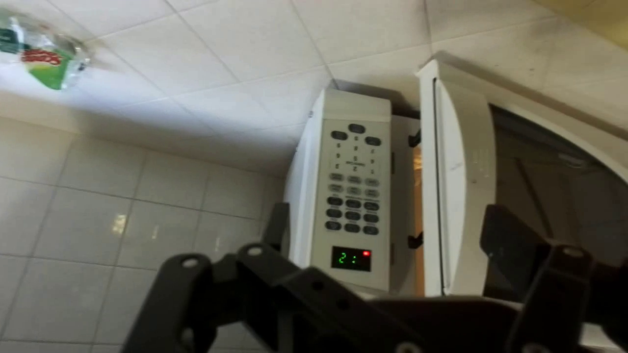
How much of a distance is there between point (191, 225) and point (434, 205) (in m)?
0.46

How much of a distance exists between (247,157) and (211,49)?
273 mm

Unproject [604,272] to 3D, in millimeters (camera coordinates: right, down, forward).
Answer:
(90, 30, 113)

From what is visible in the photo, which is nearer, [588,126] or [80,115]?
[588,126]

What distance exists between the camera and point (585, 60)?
0.35 metres

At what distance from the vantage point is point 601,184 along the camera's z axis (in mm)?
531

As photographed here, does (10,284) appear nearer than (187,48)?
No

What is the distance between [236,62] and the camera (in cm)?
39.2

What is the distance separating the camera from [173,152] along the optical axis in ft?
2.09

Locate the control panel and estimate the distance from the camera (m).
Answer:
(355, 184), 0.375 m

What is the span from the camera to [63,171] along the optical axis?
1.893 feet

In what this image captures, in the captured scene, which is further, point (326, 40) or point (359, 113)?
point (359, 113)

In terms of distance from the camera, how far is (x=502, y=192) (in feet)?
1.74

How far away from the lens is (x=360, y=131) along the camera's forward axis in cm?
39.8

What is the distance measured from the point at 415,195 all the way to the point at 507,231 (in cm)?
25.1

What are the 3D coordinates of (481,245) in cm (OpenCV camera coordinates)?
(7.4, 3.0, 16.1)

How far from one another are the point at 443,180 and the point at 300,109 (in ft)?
0.76

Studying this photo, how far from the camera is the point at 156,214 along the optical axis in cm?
61.0
